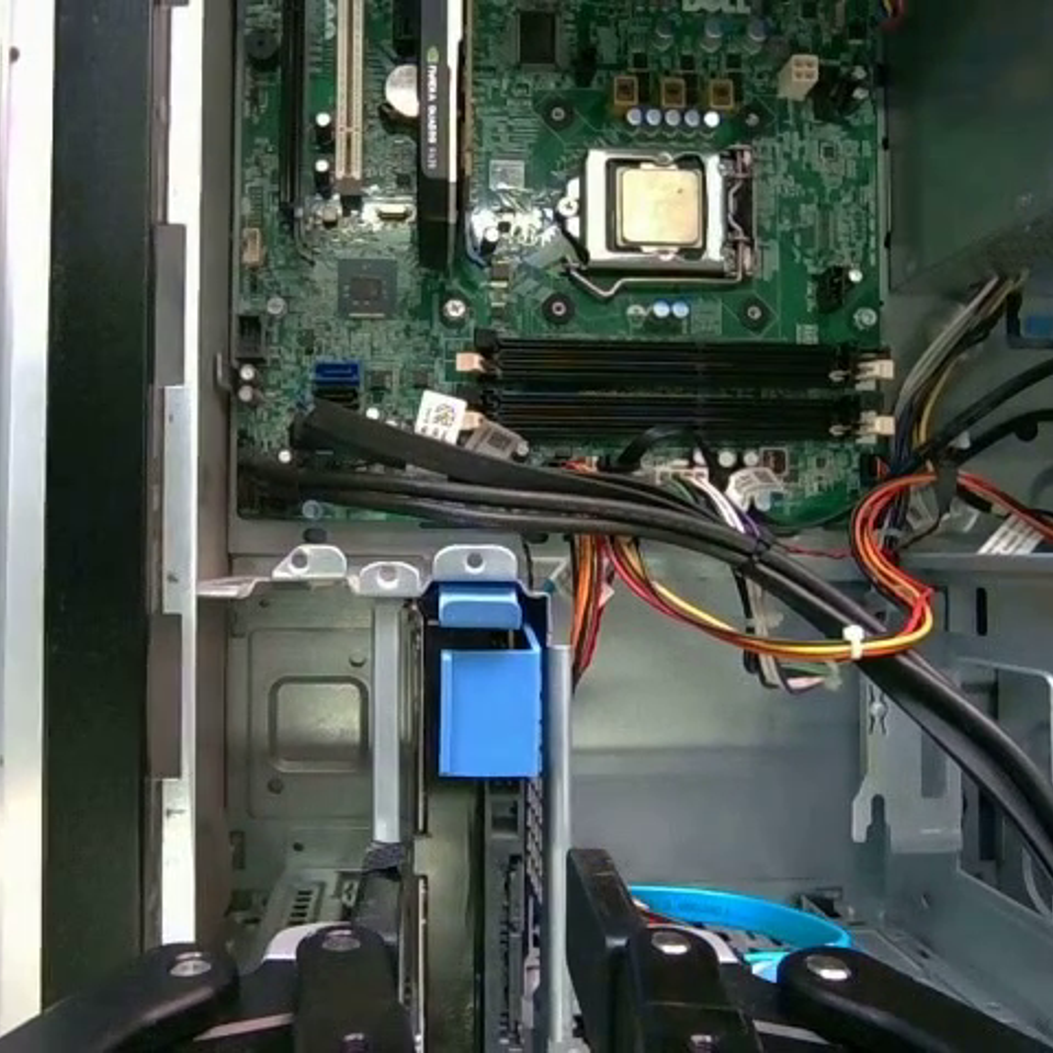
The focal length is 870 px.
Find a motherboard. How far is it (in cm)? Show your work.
Pixel: (549, 231)
Opposite edges: (238, 257), (878, 257)
Span in pixels = 878 - 238 = 640 px
Actual span ≈ 24.5 cm
Depth = focal length · actual span / span in pixels = 870 · 24.5 / 640 = 33.3 cm
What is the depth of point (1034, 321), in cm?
34.3
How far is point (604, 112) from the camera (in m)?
0.330
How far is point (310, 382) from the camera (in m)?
0.321
